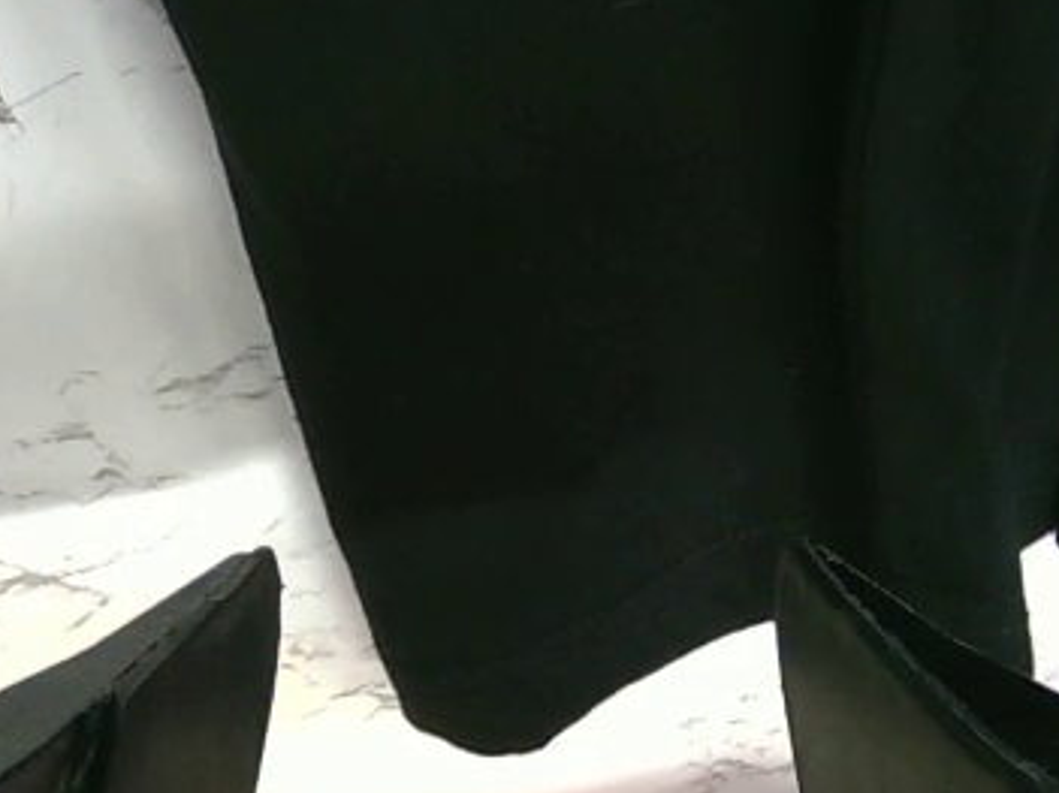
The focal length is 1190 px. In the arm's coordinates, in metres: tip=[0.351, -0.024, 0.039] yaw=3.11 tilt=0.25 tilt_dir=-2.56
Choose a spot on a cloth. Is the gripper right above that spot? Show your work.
Cloth: pixel (903, 134)
Spot straight below the gripper: (491, 448)
Offset right in the image ≈ 0.053 m
Offset up in the image ≈ 0.043 m
Image right, in the arm's axes = (cos(yaw), sin(yaw)) = (cos(3.11), sin(3.11)) = (-1.000, 0.032)
Image up, in the arm's axes = (-sin(yaw), cos(yaw)) = (-0.032, -1.000)
Move = offset right · image right + offset up · image up = 0.053 · (-1.000, 0.032) + 0.043 · (-0.032, -1.000) = (-0.054, -0.041) m
Target = tip + move = (0.351, -0.024) + (-0.054, -0.041) = (0.297, -0.065) m
Distance to move = √((-0.054)² + (-0.041)²) = 0.068 m
Lined up (within 0.02 m)? 0.068 ≥ 0.02, so no
